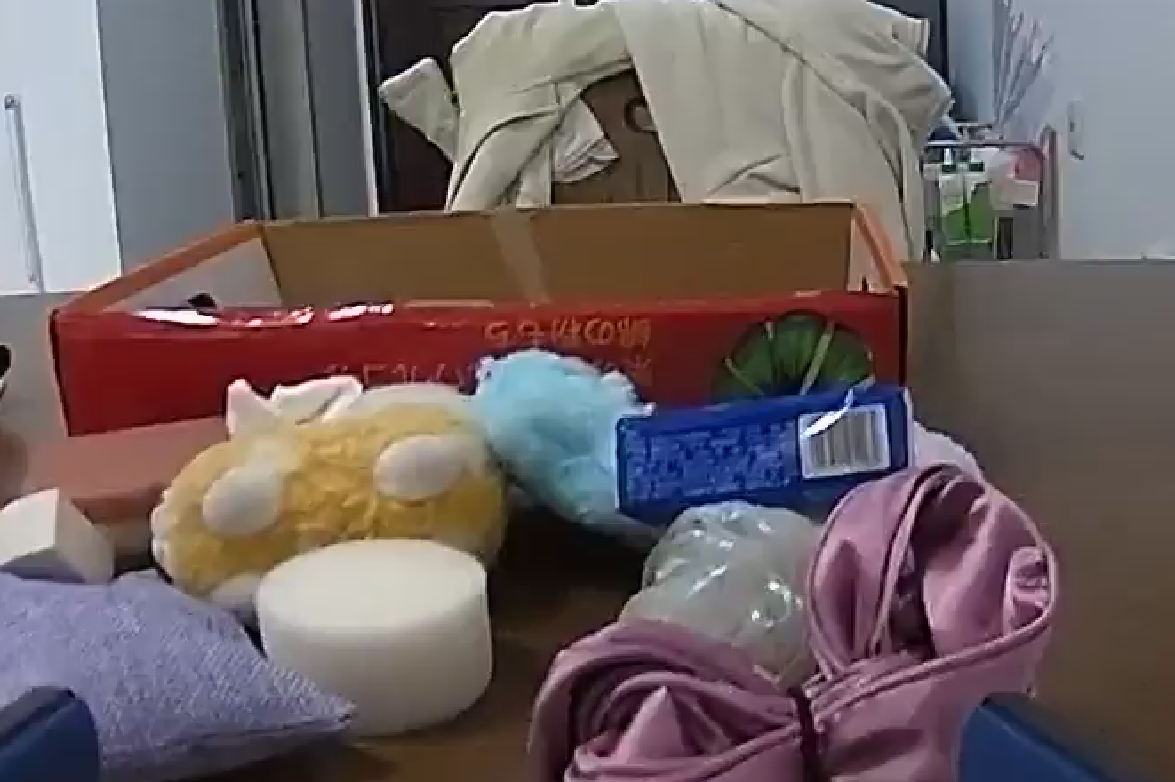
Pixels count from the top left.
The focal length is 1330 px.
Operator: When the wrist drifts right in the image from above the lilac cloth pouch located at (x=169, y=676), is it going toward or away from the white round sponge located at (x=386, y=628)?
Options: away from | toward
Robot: toward
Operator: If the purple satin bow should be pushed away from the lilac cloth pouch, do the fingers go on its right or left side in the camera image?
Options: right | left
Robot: left
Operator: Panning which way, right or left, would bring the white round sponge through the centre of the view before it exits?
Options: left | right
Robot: left
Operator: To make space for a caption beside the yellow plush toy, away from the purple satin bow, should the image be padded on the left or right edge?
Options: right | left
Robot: left
